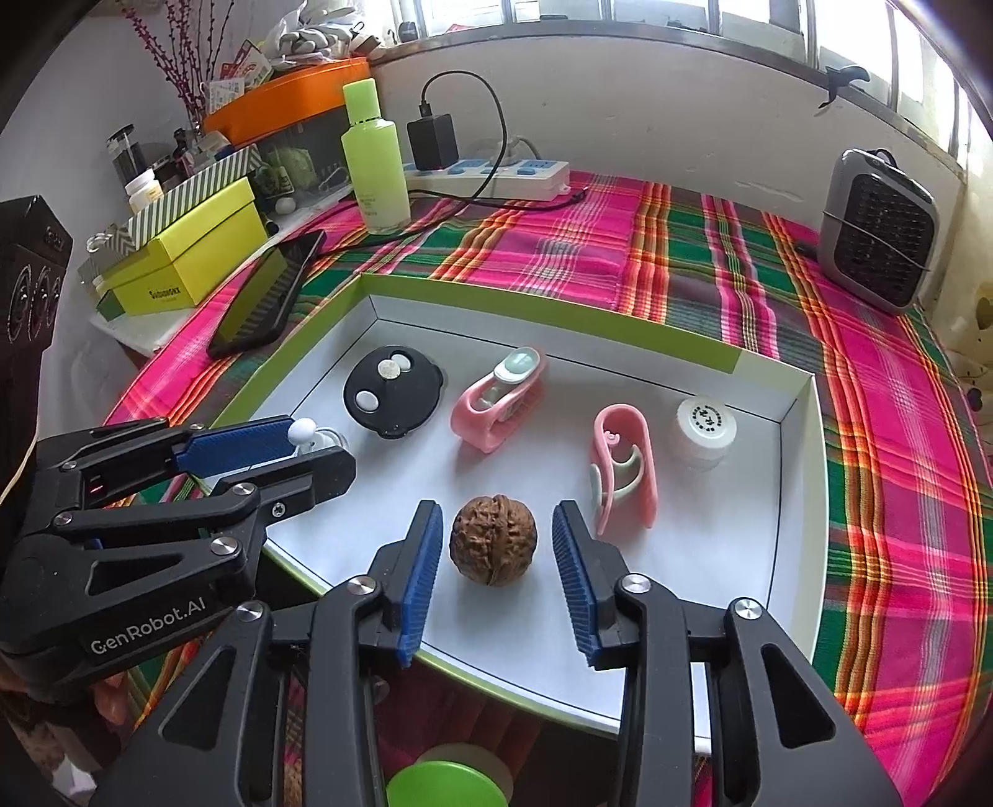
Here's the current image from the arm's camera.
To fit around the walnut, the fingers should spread 0.027 m.
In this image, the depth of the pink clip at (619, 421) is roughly 0.143 m.
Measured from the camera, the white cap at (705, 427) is 0.131 m away.
